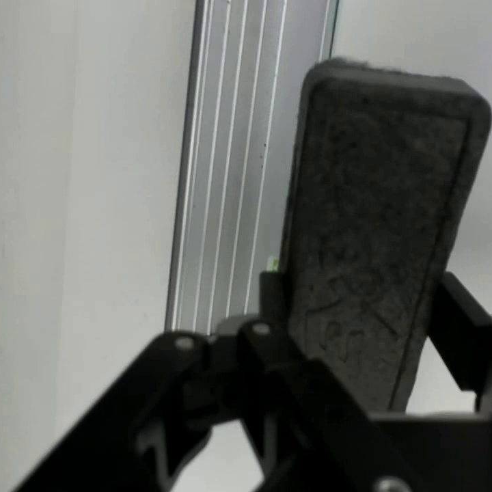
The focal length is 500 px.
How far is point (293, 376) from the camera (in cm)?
9.8
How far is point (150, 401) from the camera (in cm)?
9.7
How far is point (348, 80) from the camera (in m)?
0.139
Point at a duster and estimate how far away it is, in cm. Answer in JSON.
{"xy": [382, 191], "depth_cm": 15.0}
